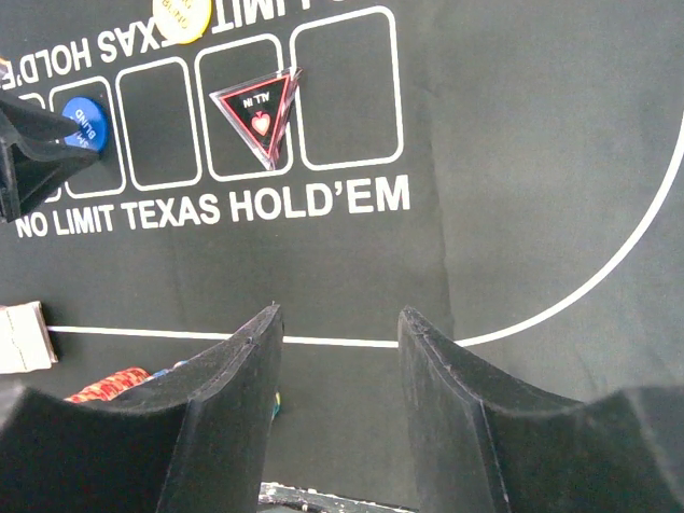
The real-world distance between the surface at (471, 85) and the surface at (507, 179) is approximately 6.0 cm.
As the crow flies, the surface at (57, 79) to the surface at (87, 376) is 27.8 cm.
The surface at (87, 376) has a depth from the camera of 41.7 cm.
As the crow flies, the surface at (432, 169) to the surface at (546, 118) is 7.0 cm.
